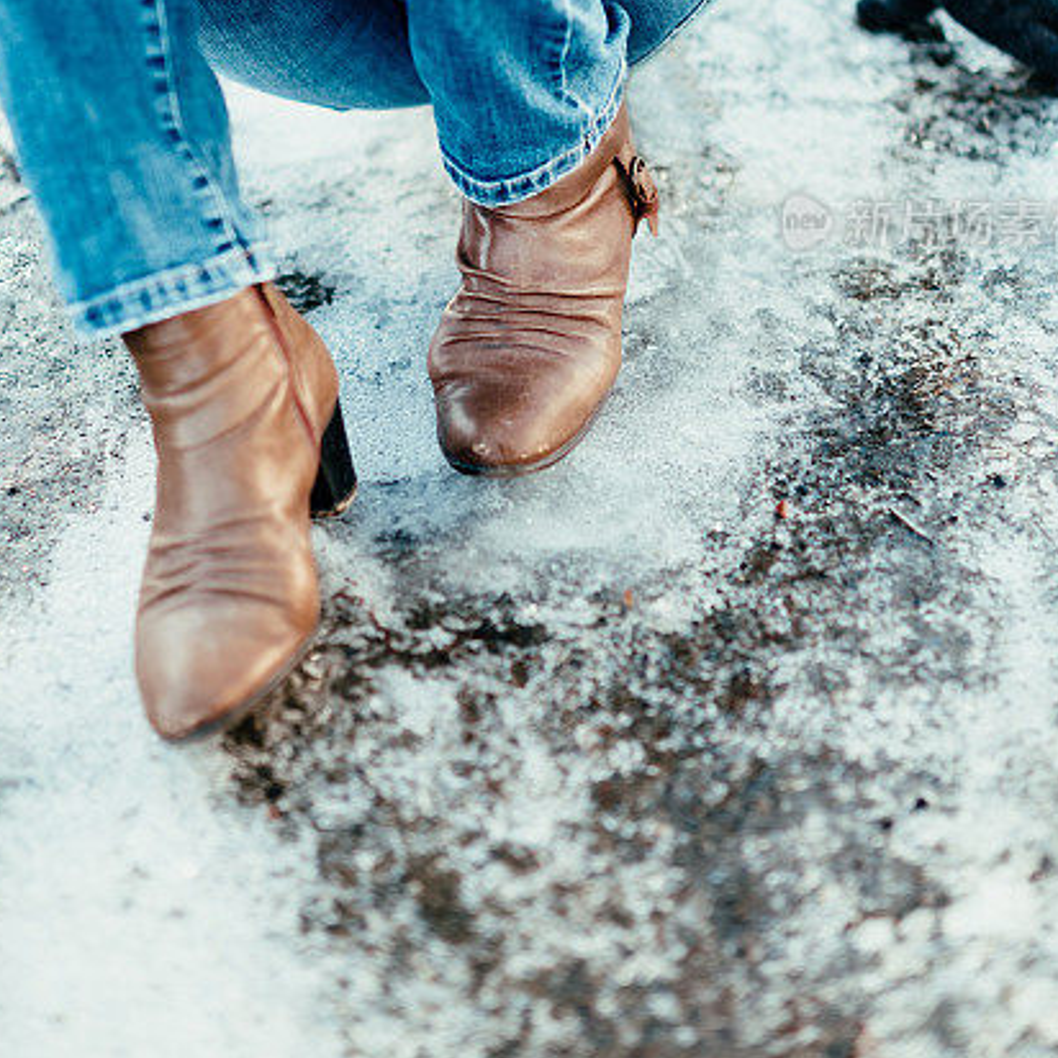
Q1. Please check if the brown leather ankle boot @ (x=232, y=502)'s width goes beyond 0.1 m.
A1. no

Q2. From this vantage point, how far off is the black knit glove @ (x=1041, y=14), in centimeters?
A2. 134.5 cm

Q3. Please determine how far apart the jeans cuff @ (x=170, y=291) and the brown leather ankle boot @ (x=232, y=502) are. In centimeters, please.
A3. 10.7 cm

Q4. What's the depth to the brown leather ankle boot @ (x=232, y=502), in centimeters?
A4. 101.0 cm

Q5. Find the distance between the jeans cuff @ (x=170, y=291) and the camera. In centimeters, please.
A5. 98.5 cm

